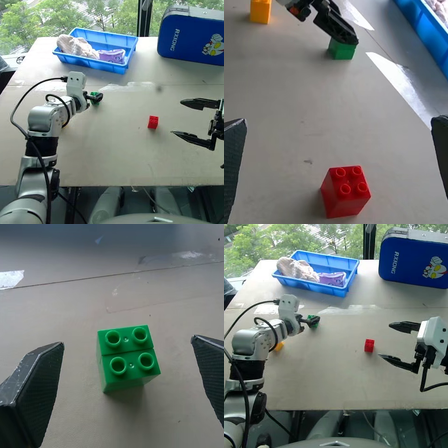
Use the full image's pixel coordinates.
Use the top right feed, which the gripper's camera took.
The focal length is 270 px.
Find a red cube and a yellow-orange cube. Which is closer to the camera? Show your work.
Red cube: at (346, 190), depth: about 21.6 cm
Yellow-orange cube: at (261, 5), depth: about 40.3 cm
Compare the depths: 21.6 < 40.3
Closer: red cube
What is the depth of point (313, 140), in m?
0.286
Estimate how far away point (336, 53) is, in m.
0.390
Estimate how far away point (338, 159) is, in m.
0.274
